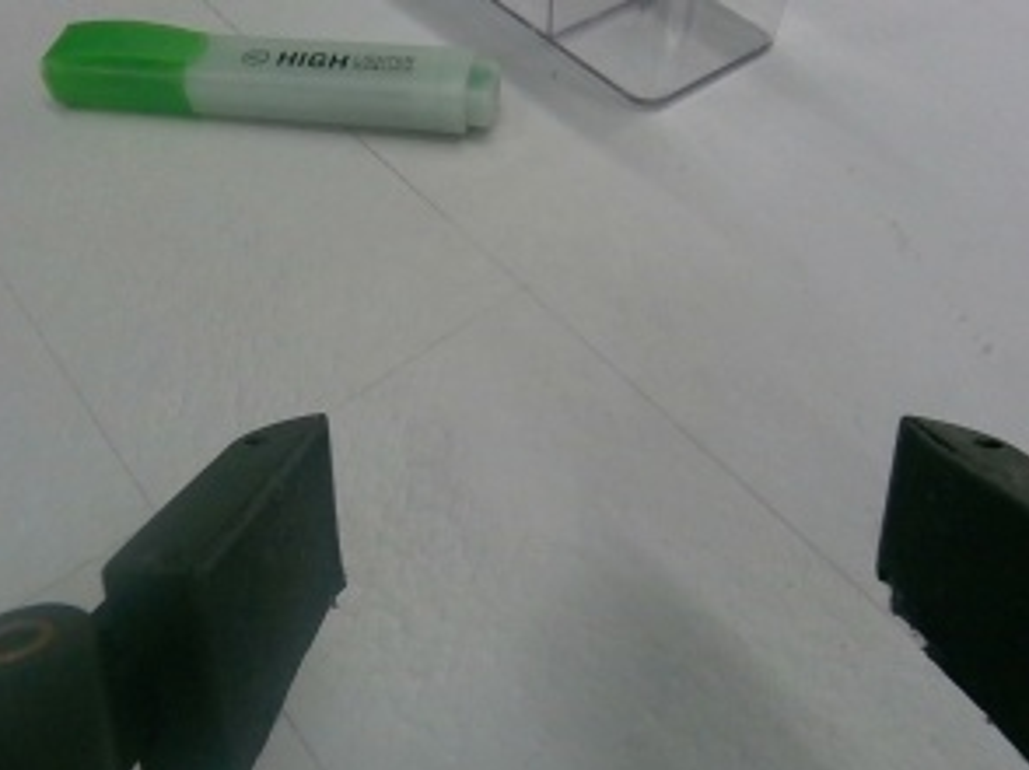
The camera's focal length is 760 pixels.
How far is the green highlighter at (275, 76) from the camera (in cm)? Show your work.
Physical size: about 12.0 cm
Opposite edges: (43, 59), (493, 93)
Apparent size = sqrt((493 - 43)^2 + (93 - 59)^2) = 451 px
Depth = focal length * physical size / apparent size = 760 * 12.0 / 451 = 20.2 cm
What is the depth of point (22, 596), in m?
0.138
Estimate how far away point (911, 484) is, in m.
0.090
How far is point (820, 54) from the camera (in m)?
0.238
